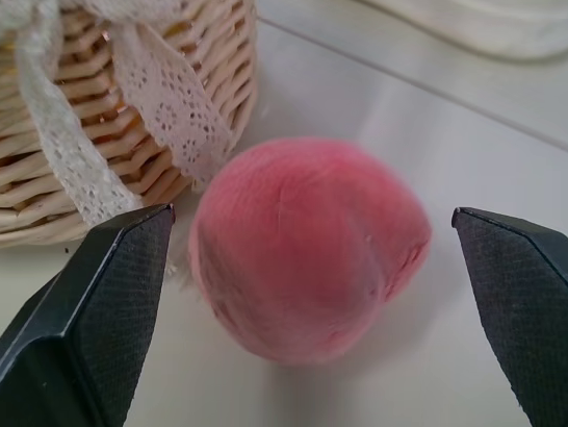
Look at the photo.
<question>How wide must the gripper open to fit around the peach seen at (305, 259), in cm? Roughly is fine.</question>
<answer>Around 6 centimeters.</answer>
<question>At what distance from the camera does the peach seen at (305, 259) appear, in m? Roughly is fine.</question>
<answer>Around 0.11 meters.</answer>
